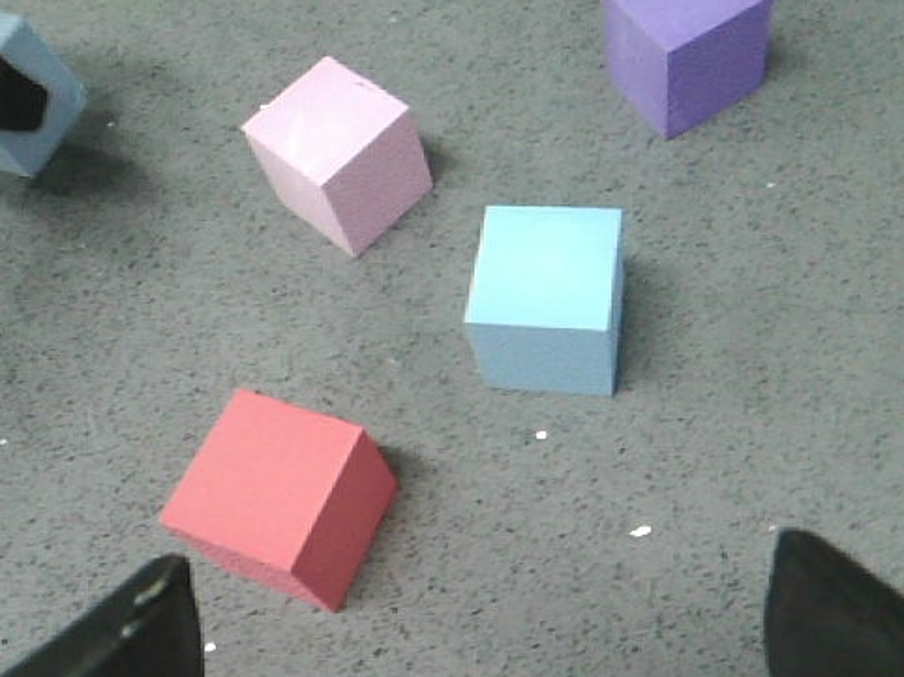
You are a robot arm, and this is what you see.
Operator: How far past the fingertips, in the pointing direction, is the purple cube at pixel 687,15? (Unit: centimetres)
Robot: 37.6 cm
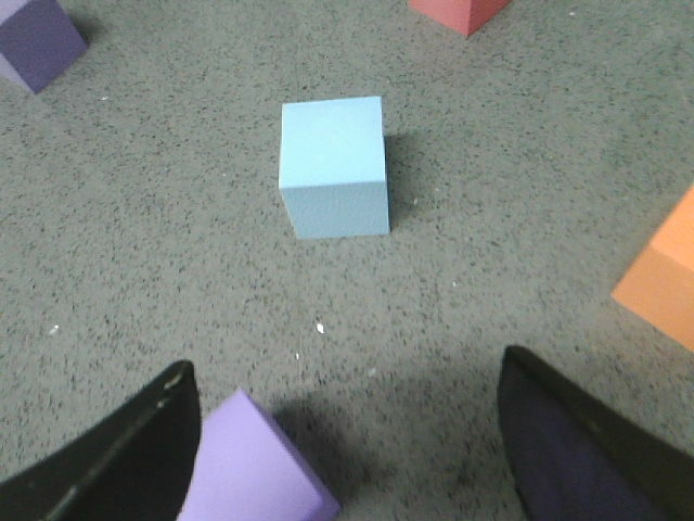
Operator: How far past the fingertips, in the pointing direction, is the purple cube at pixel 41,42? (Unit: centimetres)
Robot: 34.8 cm
